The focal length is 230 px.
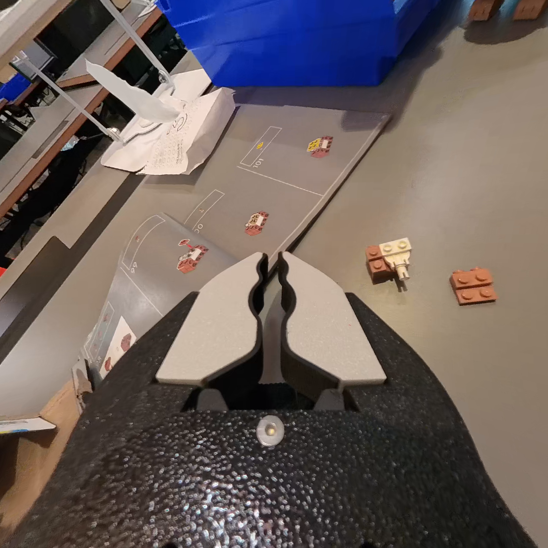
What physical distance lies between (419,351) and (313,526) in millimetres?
113

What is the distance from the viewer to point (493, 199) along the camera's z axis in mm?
140

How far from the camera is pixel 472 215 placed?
0.462 feet

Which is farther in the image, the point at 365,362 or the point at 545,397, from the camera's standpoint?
the point at 545,397

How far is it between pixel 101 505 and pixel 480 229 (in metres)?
0.192

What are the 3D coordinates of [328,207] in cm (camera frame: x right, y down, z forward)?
(4.4, -5.4, 18.5)

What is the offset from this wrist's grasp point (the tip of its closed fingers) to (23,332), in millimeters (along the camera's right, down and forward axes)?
(-312, 84, 144)

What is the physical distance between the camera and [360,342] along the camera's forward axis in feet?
0.240

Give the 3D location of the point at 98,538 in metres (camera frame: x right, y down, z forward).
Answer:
(-0.028, 0.042, 0.036)

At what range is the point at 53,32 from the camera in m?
1.508

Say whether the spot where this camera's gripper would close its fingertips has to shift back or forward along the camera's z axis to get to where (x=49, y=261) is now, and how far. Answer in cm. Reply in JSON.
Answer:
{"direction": "forward", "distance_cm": 19.7}

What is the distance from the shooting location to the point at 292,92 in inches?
10.59

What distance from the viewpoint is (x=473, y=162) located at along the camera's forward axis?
154 millimetres

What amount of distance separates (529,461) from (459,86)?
0.805ft

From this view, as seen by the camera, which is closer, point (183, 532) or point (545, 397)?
point (183, 532)

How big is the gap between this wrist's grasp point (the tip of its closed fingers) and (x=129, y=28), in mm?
482

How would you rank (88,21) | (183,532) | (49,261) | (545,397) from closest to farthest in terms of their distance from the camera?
(183,532) < (545,397) < (49,261) < (88,21)

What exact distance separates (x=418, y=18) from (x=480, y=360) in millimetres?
266

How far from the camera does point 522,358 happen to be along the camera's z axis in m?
0.108

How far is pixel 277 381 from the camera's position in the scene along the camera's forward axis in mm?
146

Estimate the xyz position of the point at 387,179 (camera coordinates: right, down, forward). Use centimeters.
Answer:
(8.6, -7.2, 17.4)

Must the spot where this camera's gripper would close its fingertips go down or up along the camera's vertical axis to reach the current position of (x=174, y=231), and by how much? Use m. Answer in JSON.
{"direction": "up", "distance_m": 0.025}

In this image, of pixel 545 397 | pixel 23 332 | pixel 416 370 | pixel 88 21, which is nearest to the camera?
pixel 416 370

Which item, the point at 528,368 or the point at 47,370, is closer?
the point at 528,368

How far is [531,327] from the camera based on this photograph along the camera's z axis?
11.1 cm

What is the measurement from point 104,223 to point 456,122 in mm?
404

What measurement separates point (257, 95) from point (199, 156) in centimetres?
11.7
